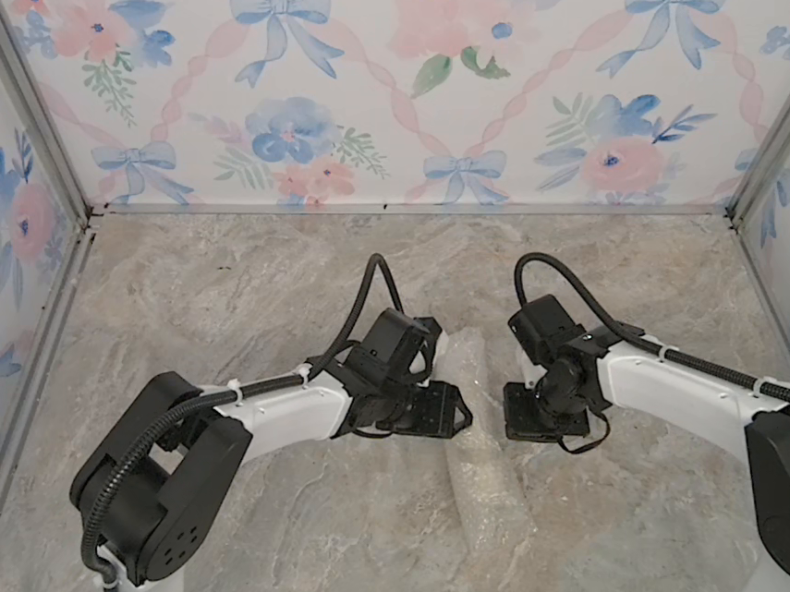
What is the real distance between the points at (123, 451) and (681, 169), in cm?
104.9
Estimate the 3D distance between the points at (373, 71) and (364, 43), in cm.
4.9
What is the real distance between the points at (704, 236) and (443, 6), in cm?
60.9
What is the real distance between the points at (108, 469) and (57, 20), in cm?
74.0
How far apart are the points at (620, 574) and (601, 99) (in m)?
0.699
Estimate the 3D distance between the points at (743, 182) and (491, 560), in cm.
80.8
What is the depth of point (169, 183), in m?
1.220
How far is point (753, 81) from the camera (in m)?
1.064
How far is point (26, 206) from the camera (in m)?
1.089
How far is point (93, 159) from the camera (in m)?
1.175
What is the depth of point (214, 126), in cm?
112.4
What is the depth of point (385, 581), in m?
0.839
